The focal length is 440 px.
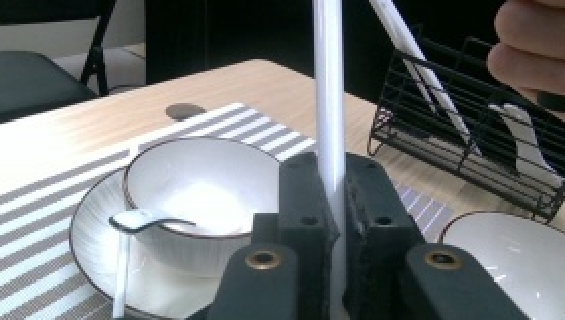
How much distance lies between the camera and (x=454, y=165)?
0.485m

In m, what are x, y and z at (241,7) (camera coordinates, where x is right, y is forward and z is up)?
(-0.133, 1.444, 0.503)

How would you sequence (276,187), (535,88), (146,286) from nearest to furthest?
(535,88)
(146,286)
(276,187)

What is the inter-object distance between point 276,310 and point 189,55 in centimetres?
160.1

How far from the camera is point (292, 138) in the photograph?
520 mm

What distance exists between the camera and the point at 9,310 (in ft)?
0.877

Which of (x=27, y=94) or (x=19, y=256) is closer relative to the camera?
(x=19, y=256)

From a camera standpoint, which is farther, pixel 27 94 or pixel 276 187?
pixel 27 94

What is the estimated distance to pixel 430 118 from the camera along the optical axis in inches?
20.73

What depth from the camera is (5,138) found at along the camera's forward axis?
16.56 inches

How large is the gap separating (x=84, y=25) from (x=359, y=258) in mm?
1807

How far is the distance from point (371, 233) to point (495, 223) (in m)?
0.244

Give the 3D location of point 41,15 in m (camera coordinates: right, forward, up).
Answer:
(-0.470, 0.853, 0.283)

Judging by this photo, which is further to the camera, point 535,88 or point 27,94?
point 27,94

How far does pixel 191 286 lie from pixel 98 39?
2.863 ft

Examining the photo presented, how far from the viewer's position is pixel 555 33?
15.5 cm

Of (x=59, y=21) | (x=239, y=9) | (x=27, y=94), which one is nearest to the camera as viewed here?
(x=59, y=21)

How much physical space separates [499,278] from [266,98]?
398mm

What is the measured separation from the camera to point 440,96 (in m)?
0.473

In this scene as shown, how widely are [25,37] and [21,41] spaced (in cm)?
1.9

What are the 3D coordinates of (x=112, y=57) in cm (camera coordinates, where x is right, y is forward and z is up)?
(-76.5, 197.1, 46.0)

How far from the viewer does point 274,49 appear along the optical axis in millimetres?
1419

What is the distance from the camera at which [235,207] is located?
33.1 cm
